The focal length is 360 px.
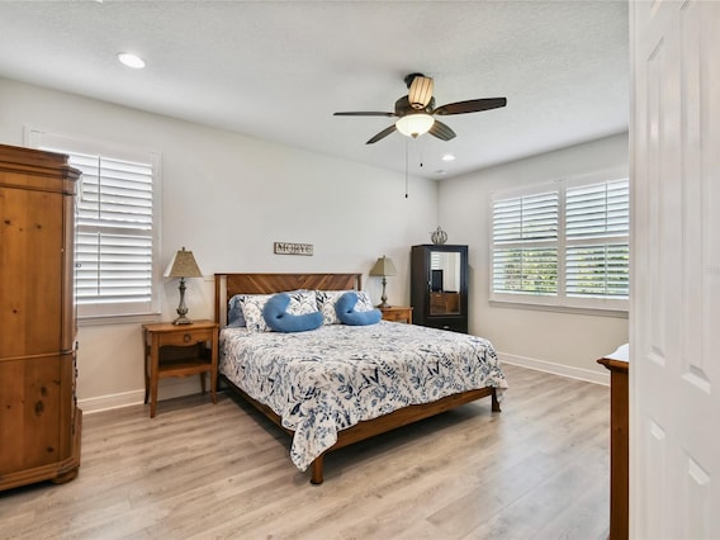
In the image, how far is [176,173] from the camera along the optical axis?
3.57 metres

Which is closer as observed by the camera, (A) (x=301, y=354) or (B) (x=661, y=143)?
(B) (x=661, y=143)

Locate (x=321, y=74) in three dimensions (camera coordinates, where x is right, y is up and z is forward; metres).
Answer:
(-0.30, 1.49, 2.75)

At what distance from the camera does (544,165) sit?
473 centimetres

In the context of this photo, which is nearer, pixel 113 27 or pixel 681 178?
pixel 681 178

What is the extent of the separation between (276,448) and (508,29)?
10.4 ft

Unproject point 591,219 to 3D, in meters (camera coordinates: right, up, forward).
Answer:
(2.66, 0.58, 4.29)

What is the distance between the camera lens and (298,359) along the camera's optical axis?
8.07 ft

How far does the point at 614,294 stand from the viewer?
161 inches

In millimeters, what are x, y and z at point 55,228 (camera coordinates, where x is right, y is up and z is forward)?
(-1755, 236, 2016)

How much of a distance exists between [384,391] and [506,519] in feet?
3.12

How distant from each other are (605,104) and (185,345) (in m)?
4.36

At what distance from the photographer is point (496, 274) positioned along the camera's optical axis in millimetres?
5257

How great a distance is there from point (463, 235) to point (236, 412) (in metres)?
4.11

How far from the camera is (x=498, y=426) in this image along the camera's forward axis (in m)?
2.99

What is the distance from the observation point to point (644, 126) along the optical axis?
1066 mm

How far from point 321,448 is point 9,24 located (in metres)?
3.21

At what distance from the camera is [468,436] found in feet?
9.19

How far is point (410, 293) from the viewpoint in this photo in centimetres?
568

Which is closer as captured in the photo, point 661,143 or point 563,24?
point 661,143

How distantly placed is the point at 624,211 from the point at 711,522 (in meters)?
4.05

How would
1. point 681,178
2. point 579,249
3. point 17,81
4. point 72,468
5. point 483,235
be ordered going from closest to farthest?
point 681,178 < point 72,468 < point 17,81 < point 579,249 < point 483,235

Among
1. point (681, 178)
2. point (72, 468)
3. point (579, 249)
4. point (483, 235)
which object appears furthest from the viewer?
point (483, 235)
